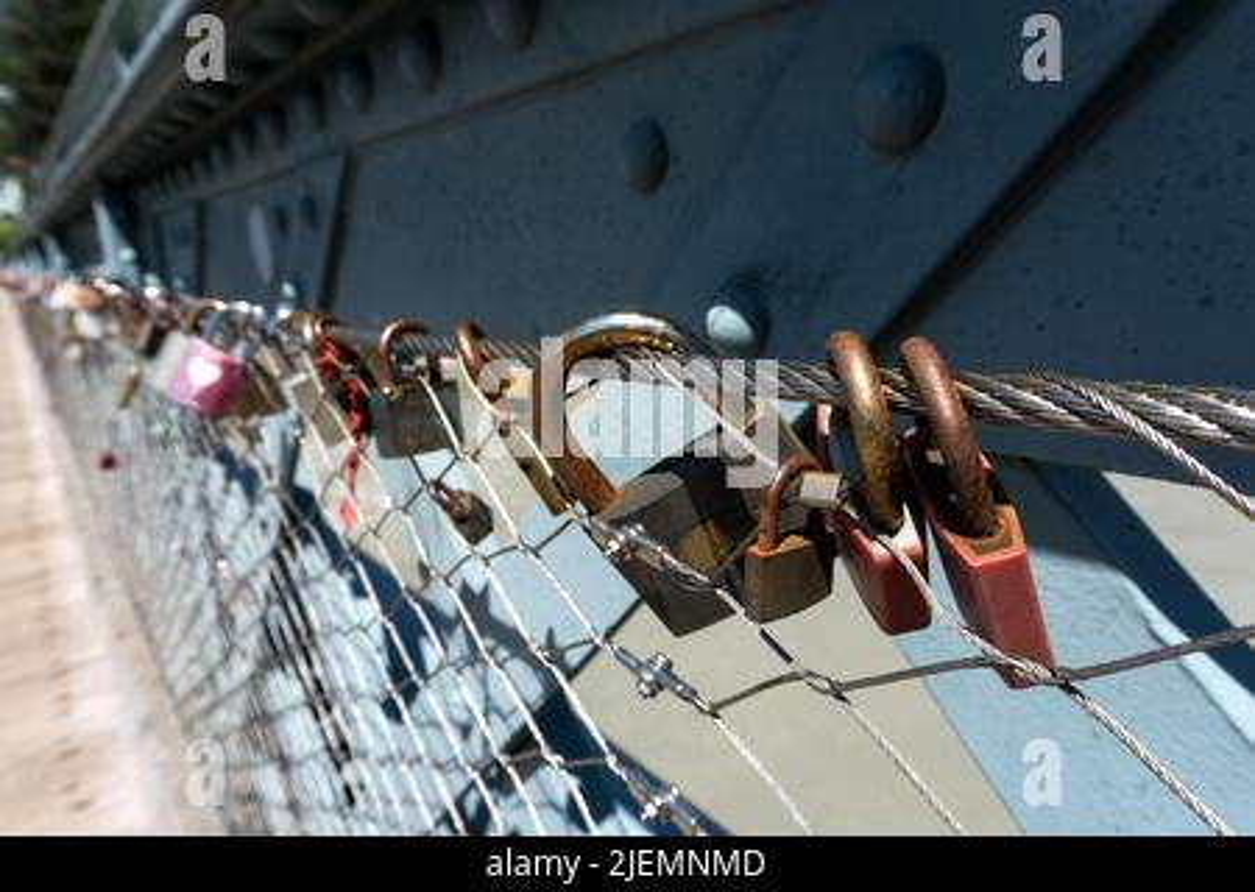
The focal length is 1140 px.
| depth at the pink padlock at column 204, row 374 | 26 inches |
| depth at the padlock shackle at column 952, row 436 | 8 inches |
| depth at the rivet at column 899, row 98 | 14 inches |
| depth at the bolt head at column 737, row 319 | 16 inches |
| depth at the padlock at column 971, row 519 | 9 inches |
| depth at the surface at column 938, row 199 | 13 inches |
